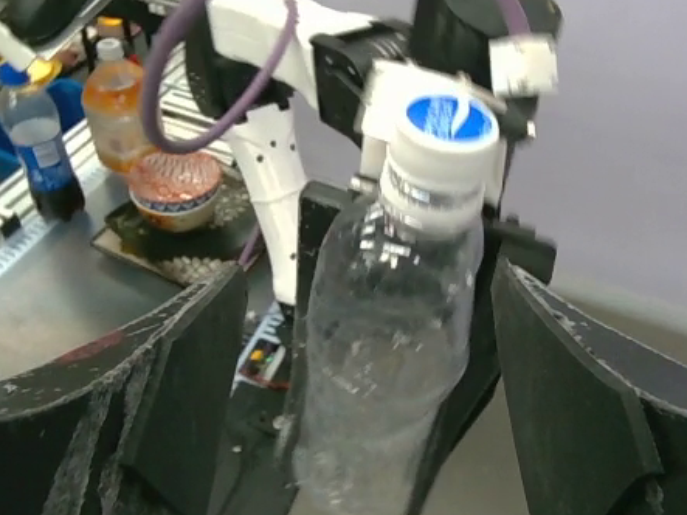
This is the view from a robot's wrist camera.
Operator: Measure the white cap located at <441, 155> to the blue label located at <444, 117>, straight line. Reply in plain English.
Robot: Estimated: 0.6 in.
Operator: Is the breadth of the white cap located at <441, 155> smaller than 1.8 in? (yes/no)
Robot: yes
